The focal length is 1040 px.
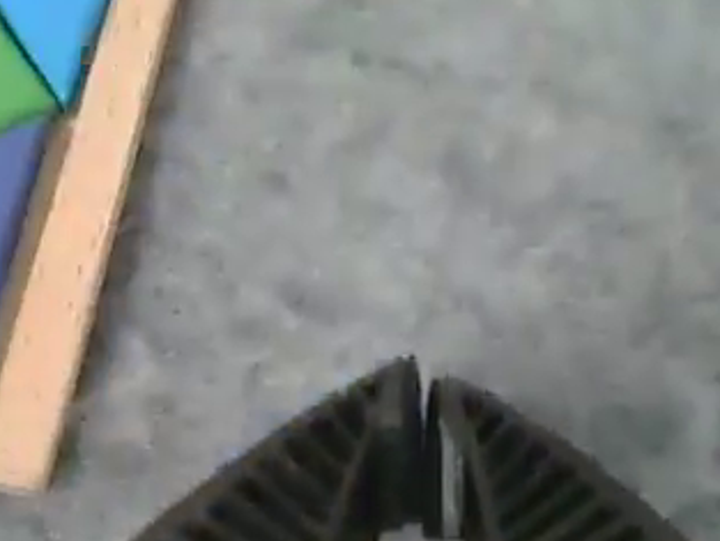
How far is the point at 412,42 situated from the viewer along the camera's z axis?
193 mm

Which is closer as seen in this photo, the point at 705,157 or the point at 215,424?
the point at 215,424

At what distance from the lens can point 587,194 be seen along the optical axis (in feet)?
0.616

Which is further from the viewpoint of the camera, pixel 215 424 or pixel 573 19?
pixel 573 19

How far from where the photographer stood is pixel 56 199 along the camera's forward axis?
0.167 meters

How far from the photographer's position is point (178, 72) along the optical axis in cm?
18.4

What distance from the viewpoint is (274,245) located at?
6.97 inches

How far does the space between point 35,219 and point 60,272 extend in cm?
1.1

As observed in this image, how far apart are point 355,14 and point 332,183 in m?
0.034

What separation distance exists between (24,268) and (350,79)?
6.4 centimetres

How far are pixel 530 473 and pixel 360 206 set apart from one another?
0.080 metres

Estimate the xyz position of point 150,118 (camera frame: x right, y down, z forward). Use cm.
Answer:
(-3.5, -2.6, 18.1)

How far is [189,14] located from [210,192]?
0.034 m

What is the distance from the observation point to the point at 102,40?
0.580 ft

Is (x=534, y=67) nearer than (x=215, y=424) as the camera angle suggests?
No

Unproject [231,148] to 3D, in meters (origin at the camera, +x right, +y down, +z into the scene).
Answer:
(-0.022, -0.021, 0.181)

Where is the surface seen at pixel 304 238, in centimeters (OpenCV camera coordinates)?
(-0.9, -0.5, 17.8)

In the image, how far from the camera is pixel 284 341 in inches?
6.78

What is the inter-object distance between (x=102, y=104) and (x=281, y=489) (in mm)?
88

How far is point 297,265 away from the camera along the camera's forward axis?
177mm

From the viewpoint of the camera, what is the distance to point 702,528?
172 mm
